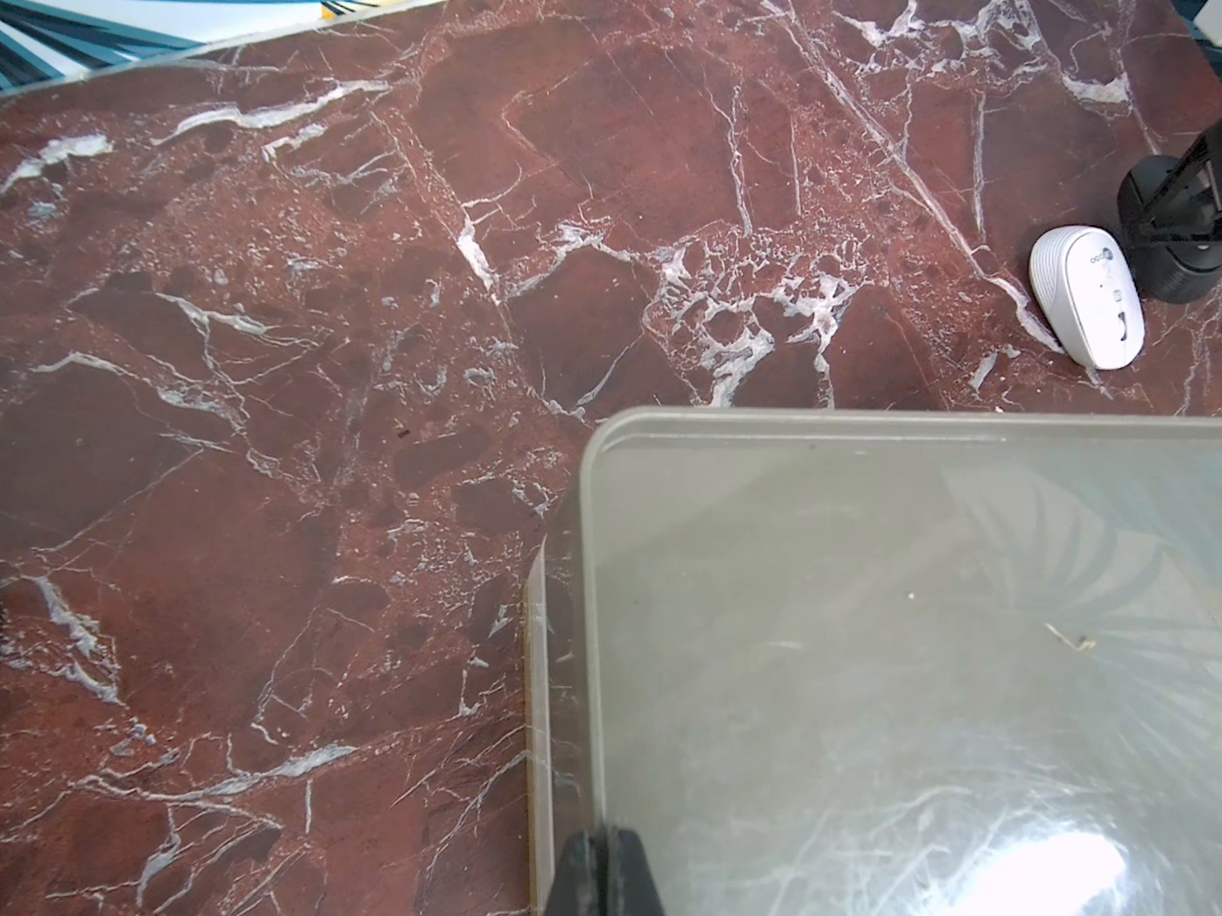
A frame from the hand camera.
Longest visible extent of the white mouse?
(A) 56 millimeters
(B) 96 millimeters
(C) 283 millimeters
(D) 165 millimeters
=> B
